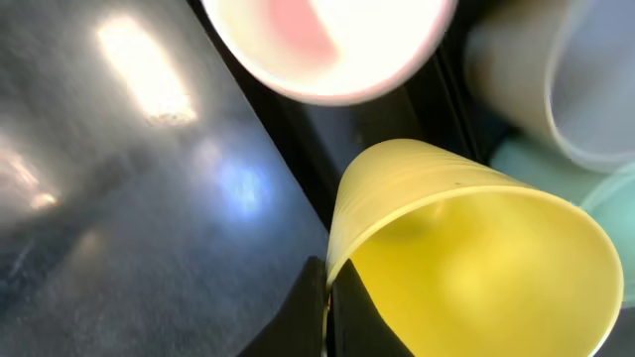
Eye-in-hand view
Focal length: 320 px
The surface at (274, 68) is 89 mm above the counter.
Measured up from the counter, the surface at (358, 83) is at 88 mm.
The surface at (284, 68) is 87 mm above the counter.
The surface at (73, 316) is 0 mm above the counter.
